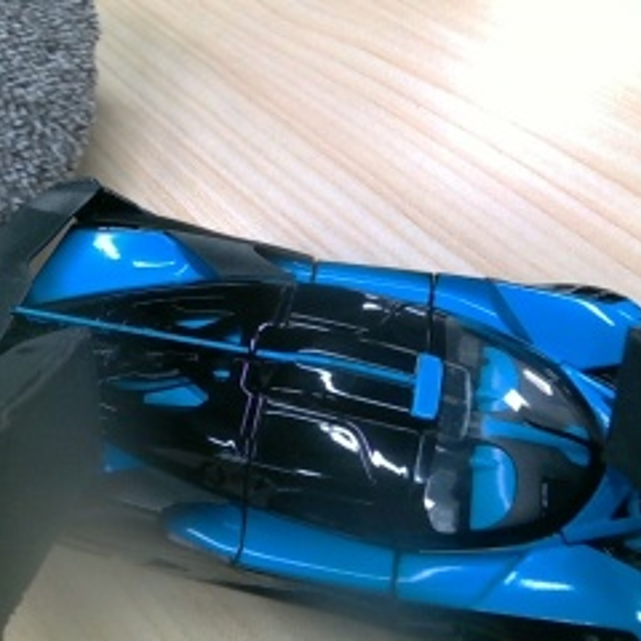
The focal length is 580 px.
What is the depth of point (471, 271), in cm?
14.8
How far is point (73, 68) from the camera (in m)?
0.15
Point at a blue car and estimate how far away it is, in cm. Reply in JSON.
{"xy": [353, 407], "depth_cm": 9.4}
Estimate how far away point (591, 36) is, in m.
0.20
